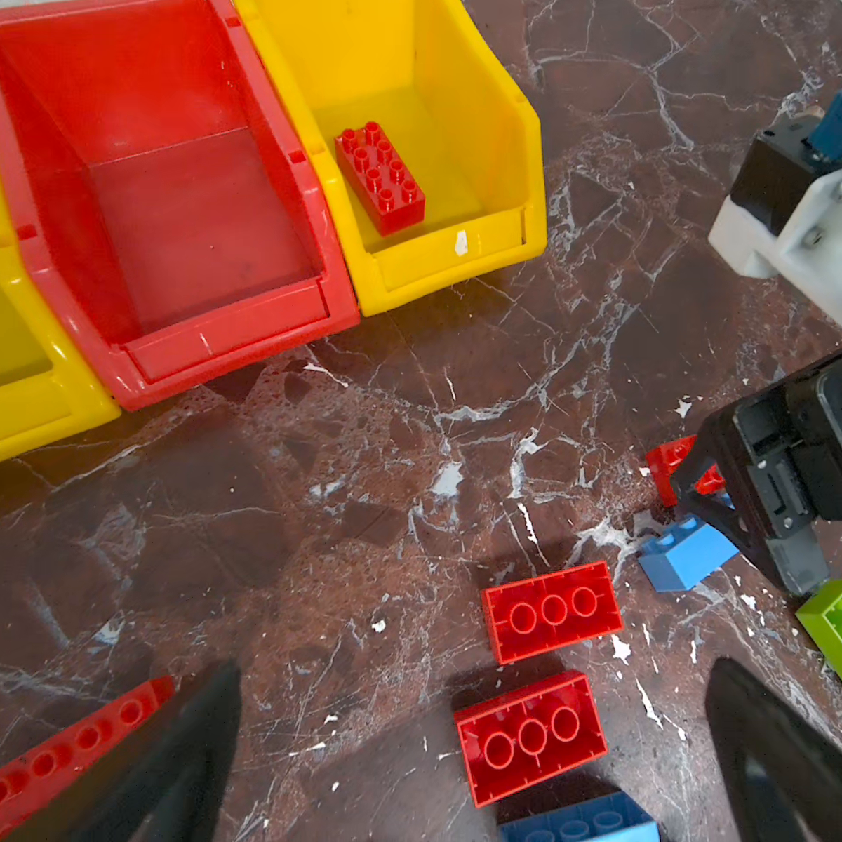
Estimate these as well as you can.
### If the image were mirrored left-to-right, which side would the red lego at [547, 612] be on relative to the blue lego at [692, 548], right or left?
Right

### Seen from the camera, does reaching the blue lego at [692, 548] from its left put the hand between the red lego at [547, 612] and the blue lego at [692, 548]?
Yes

